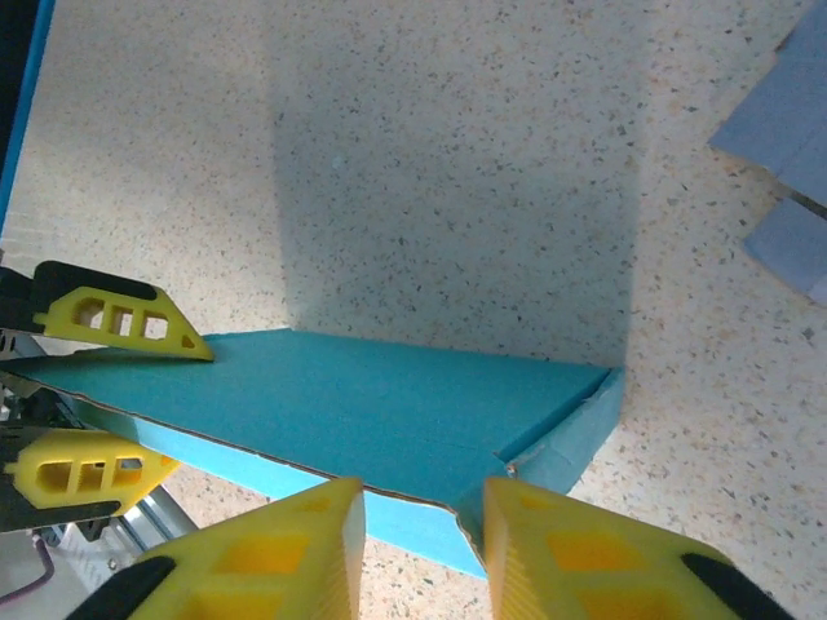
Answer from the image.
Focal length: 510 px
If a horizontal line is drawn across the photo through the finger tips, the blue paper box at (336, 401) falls above it.
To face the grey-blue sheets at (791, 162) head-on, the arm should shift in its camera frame up.
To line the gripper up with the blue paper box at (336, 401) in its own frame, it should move 0.029 m to the left and 0.031 m down.
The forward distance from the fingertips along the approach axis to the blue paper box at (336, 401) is 0.074 m.
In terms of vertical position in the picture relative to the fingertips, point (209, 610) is further down.
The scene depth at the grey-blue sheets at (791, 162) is 0.180 m.
